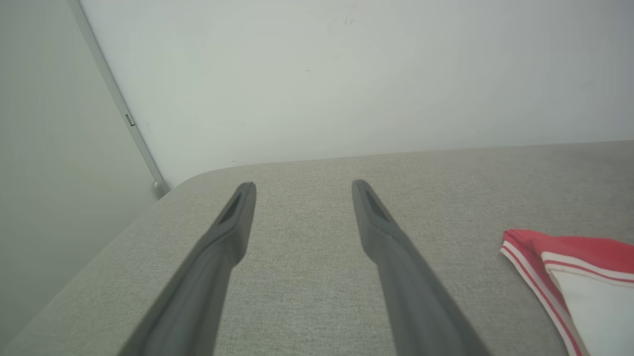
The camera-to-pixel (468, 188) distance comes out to 0.328 m.
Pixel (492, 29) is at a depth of 0.501 m.
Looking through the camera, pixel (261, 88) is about 0.628 m away.
